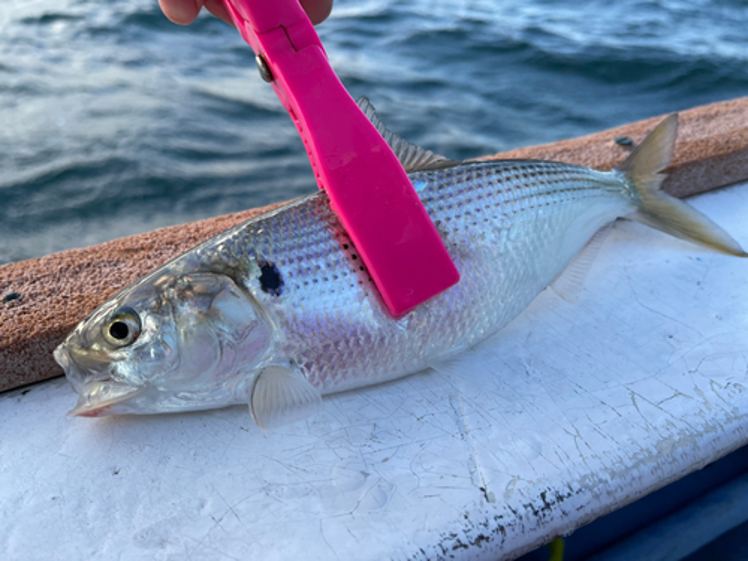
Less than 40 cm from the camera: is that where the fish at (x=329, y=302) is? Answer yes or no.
Yes
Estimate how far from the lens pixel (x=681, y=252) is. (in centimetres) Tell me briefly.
Maybe 34.9 cm.
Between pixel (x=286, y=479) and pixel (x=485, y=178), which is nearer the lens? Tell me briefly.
Pixel (x=286, y=479), I think.
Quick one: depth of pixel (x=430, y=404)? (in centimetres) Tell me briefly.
27.1 cm, roughly.
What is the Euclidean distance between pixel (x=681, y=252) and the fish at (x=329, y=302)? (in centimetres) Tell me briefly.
Approximately 17.3 cm.
